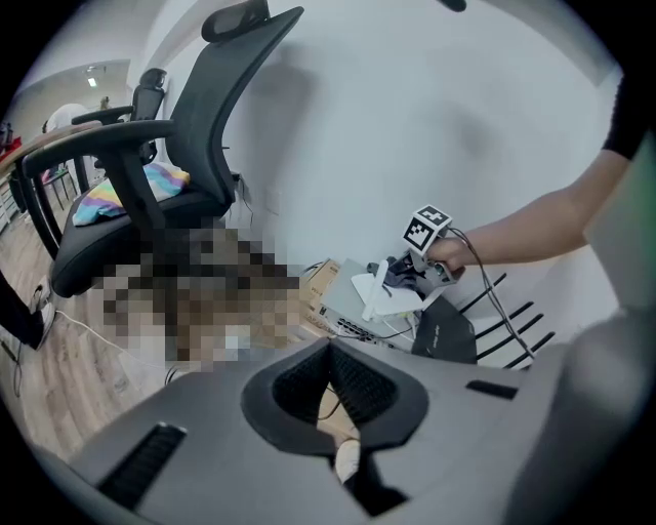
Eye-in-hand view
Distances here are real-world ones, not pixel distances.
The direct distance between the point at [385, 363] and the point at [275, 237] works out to 69.0 cm.
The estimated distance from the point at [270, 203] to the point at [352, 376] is 66.5 cm.
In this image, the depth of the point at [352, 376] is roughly 7.7 cm.
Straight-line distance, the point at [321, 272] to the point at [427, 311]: 31.6 cm.
